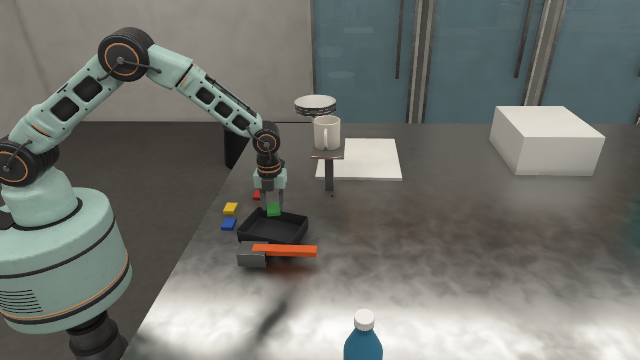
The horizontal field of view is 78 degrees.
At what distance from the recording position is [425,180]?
1.491m

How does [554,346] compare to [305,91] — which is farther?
[305,91]

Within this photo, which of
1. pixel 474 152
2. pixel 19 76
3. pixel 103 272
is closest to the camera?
pixel 103 272

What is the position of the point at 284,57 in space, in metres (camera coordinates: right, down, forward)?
(-0.379, -1.309, 4.215)

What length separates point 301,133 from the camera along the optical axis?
6.322 ft

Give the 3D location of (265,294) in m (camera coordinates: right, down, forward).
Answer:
(-0.139, 0.292, 1.006)

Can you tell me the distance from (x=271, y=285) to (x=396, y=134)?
1.099 meters

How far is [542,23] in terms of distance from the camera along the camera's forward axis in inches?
112.57

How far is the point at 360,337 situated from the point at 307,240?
1.791ft

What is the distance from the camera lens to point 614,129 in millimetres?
1861

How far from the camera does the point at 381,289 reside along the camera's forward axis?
1010mm

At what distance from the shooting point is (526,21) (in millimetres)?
2822

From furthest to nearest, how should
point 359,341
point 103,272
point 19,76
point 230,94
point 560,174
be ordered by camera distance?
point 19,76 > point 560,174 > point 103,272 > point 230,94 > point 359,341

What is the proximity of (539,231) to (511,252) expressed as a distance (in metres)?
0.156

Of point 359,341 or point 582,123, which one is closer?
point 359,341

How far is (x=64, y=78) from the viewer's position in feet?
14.892

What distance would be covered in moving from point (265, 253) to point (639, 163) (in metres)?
1.516

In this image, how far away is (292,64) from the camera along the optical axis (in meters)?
4.244

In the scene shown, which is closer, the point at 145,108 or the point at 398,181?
the point at 398,181

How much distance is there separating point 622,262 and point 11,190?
5.306ft

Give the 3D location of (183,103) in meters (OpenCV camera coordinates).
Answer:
(-1.581, -0.886, 4.569)

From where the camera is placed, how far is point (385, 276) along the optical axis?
1.051m

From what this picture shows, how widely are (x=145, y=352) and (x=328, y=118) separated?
87.4cm
